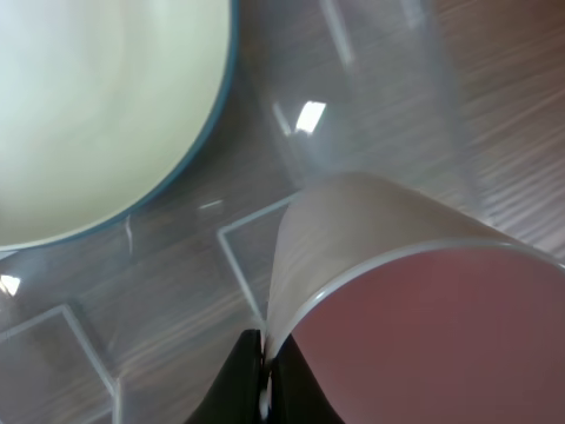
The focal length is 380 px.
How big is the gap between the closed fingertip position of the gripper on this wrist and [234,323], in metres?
0.170

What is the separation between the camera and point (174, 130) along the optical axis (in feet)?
0.609

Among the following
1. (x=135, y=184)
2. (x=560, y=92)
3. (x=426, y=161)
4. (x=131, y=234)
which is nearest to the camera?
(x=135, y=184)

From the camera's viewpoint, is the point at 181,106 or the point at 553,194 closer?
the point at 181,106

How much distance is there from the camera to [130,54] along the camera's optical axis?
0.198 meters

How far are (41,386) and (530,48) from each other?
417 mm

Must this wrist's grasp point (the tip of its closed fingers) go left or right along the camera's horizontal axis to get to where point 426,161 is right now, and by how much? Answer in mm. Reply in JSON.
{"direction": "right", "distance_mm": 109}

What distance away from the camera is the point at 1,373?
0.728ft

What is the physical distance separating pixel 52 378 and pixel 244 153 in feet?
0.604

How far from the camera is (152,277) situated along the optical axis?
0.786 ft

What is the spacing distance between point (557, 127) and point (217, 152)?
27.4 centimetres

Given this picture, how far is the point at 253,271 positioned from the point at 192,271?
40mm

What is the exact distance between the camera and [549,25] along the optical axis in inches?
11.78

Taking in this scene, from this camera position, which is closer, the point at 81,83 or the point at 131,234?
the point at 81,83

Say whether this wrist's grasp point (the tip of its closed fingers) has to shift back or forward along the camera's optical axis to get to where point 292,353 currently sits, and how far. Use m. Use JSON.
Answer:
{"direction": "back", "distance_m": 0.017}

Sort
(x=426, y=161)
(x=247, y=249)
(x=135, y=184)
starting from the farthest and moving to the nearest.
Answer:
(x=426, y=161) > (x=247, y=249) > (x=135, y=184)

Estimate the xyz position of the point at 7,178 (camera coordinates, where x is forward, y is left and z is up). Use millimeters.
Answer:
(183, 136, 17)

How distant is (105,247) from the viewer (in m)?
0.230

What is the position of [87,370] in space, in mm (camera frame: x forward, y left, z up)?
(235, 123, -100)

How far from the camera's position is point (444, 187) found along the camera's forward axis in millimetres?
290

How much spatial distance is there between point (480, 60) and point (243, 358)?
29.7cm

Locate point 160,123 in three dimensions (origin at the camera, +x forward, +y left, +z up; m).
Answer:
(0.192, 0.062, 0.045)

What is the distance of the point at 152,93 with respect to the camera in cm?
19.7

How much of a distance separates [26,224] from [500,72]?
32.7 centimetres

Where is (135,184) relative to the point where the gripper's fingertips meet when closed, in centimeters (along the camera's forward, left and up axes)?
(8.7, 6.7, 4.7)

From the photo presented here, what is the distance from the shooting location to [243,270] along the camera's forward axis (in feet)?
0.836

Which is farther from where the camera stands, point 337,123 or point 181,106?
point 337,123
